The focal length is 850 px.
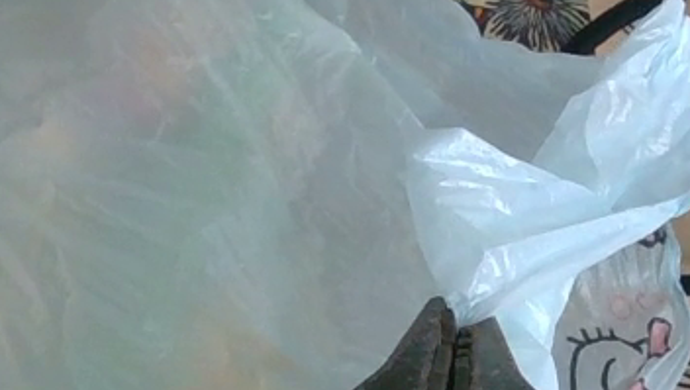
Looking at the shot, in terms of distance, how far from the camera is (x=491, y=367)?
10.6cm

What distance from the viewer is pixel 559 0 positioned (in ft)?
1.424

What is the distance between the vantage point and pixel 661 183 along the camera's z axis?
0.554 feet

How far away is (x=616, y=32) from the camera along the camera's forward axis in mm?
399
